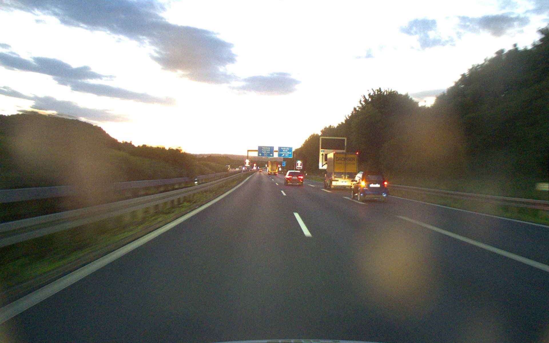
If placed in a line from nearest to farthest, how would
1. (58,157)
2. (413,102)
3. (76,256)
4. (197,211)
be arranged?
1. (76,256)
2. (58,157)
3. (197,211)
4. (413,102)

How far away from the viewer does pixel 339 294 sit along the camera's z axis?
5.85 meters

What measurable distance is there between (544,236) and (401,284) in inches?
280

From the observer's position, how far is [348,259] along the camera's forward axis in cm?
822

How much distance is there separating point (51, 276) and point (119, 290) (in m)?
1.38

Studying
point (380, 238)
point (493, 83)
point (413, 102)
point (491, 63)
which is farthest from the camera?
point (413, 102)

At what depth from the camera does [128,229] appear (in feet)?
38.7

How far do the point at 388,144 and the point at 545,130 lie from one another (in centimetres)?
2848

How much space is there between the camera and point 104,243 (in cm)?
911

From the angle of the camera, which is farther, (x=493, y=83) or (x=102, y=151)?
(x=493, y=83)

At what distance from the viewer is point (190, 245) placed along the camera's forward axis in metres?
9.57

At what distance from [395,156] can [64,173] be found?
47.1 metres

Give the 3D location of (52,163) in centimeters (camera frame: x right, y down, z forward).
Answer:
(-431, -10, 880)

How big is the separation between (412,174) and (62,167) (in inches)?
1634

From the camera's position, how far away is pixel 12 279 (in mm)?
6369

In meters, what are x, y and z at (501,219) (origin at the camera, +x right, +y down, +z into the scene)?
(7.48, 1.63, 15.51)

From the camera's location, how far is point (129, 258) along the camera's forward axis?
26.2ft

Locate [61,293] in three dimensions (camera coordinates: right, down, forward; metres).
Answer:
(-2.73, 1.49, 5.78)

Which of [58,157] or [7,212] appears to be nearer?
[7,212]

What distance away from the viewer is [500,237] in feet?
36.2

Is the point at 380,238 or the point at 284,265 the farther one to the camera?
the point at 380,238

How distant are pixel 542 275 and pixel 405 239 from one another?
12.1ft

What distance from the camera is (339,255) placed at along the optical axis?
337 inches
